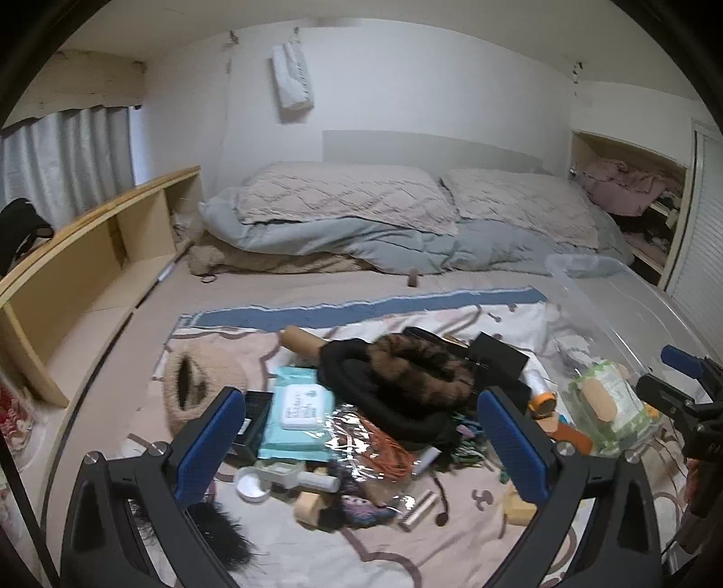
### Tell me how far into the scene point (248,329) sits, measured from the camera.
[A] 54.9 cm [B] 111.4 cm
[A] 54.9 cm

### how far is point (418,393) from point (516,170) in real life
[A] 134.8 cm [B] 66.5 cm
[A] 134.8 cm

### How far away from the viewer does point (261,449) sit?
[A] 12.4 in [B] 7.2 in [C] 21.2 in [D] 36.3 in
[A] 12.4 in

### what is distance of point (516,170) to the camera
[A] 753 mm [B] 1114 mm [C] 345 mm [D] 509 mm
[B] 1114 mm

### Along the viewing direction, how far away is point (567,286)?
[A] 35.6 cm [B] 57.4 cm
[A] 35.6 cm

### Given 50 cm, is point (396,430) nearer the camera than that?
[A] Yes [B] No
[A] Yes

